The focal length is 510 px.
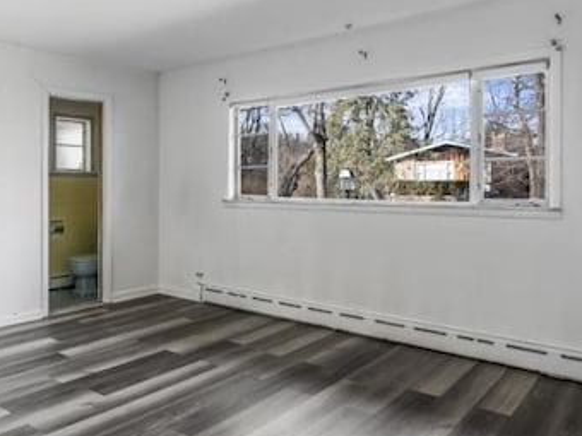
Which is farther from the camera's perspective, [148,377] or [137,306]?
[137,306]

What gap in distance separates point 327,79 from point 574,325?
2.56 m

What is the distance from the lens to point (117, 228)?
5233 millimetres

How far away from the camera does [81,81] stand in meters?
4.81

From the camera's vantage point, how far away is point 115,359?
3526mm

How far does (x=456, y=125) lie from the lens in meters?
3.88

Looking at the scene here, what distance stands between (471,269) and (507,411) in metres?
1.06

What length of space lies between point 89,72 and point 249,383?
3.46 meters

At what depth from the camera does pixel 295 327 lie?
4532 mm

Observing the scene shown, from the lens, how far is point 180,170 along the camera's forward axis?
5.50m

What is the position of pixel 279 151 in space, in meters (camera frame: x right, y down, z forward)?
(-0.13, -0.64, 4.88)

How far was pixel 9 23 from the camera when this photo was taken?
366 cm

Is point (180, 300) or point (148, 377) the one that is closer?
point (148, 377)

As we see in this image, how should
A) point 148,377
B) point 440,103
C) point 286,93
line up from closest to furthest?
point 148,377, point 440,103, point 286,93

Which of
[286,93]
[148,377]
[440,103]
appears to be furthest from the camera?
[286,93]

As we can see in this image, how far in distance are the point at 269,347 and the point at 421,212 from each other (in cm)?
154

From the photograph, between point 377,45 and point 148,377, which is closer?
point 148,377

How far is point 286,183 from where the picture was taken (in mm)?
4846

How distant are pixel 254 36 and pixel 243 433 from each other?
314cm

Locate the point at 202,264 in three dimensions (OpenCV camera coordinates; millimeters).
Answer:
(-948, 480, 5355)

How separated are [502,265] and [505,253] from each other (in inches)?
3.4

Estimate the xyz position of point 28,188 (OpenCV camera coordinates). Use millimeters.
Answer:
(-2400, -266, 4435)

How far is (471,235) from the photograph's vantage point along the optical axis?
3776 mm
